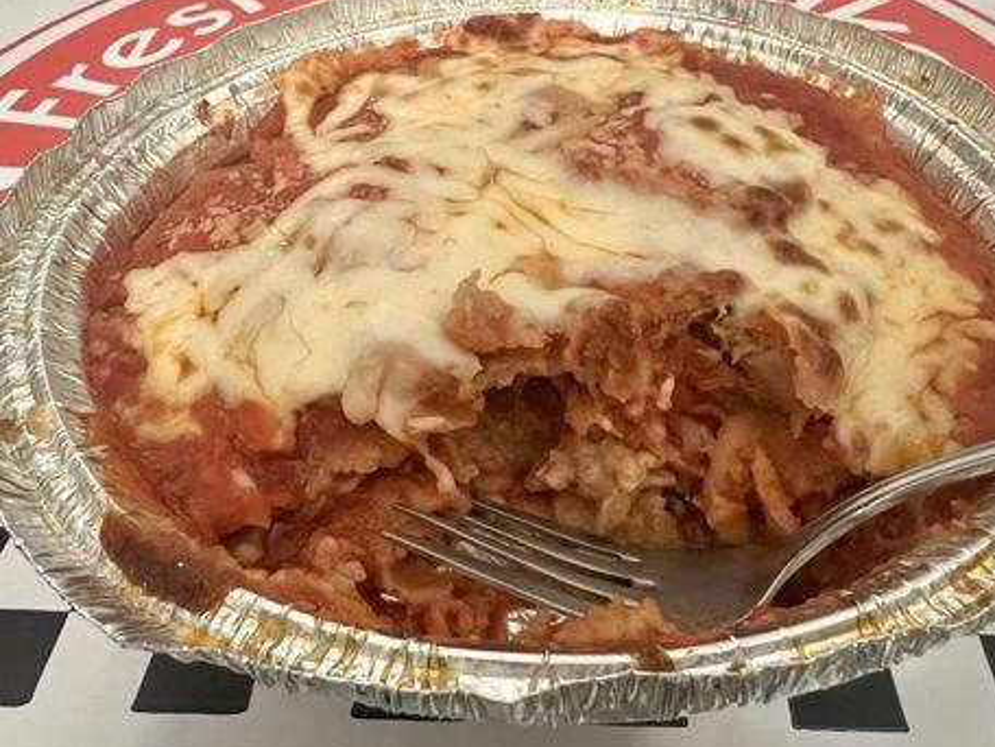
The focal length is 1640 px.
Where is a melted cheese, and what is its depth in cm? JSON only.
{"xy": [531, 206], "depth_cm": 26.5}
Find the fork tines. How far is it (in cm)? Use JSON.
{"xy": [529, 558], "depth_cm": 24.7}
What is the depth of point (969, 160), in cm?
30.2
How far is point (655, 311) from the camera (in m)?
0.252
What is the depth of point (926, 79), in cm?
31.9
